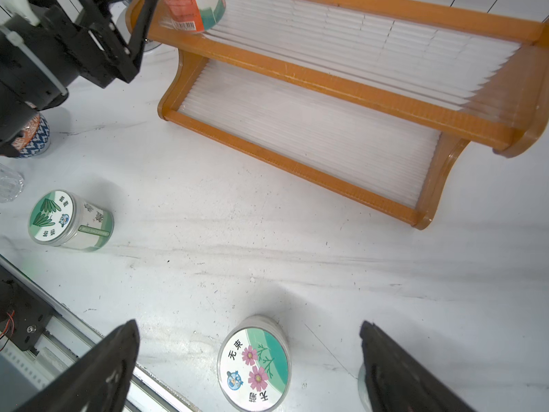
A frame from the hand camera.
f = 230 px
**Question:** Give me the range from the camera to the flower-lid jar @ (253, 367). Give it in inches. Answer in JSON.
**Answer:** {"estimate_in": 9.9}

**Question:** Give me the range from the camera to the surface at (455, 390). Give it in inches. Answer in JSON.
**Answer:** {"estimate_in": 12.6}

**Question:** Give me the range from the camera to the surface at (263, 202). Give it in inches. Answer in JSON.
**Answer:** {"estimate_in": 15.7}

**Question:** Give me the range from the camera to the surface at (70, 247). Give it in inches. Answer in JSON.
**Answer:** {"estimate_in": 13.3}

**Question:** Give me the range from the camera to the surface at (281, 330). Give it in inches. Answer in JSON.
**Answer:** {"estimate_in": 13.1}

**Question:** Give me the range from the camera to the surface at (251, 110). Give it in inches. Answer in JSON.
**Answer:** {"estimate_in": 17.8}

